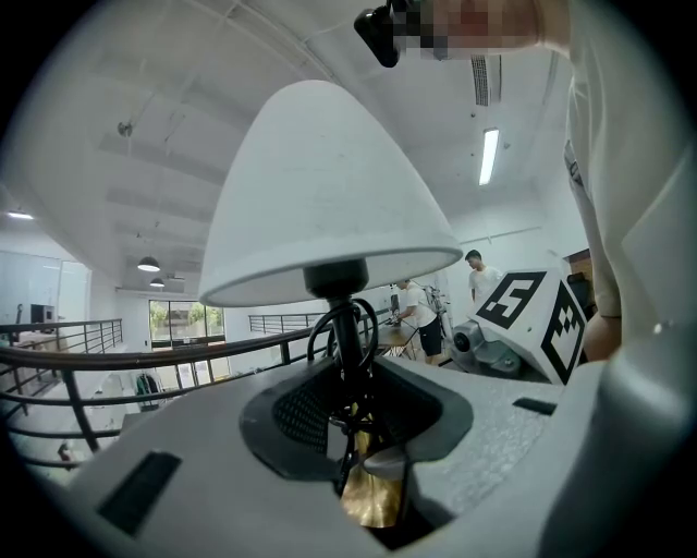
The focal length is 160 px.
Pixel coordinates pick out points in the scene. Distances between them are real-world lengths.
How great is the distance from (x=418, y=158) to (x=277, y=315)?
6.26m

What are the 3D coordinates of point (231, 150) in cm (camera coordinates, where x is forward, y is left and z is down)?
(197.1, 196.9, -212.2)

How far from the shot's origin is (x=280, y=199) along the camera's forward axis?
6.6 cm

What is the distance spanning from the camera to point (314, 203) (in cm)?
6.5

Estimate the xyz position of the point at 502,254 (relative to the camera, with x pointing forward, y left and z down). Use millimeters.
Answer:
(2670, -3177, -491)

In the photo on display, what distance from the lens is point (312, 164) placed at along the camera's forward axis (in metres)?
0.07

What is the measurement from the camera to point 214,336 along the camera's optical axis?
5467mm

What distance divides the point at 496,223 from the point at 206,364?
10080 mm

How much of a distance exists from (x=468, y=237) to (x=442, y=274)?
3.256 feet

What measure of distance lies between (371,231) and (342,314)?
0.06 metres

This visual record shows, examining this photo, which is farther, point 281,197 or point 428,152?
point 428,152

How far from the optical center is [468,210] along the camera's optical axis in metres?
2.99

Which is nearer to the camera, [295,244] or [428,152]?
[295,244]

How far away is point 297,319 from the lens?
17.771 ft

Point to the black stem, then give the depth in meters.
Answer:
[349,328], 0.106 meters

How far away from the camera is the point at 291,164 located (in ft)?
0.23

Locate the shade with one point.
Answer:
(328, 197)

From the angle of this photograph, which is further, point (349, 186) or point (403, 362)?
point (403, 362)

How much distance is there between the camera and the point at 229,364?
18.264 ft
